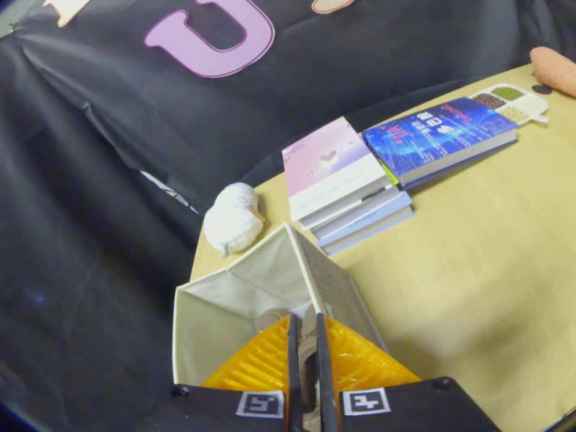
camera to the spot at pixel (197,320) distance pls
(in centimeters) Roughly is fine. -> 32
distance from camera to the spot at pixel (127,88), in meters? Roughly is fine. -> 0.62
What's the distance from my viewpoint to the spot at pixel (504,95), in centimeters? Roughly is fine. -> 41
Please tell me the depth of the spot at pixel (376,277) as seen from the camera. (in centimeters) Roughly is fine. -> 38
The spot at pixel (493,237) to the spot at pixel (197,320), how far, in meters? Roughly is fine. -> 0.43
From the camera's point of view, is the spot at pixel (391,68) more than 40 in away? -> No
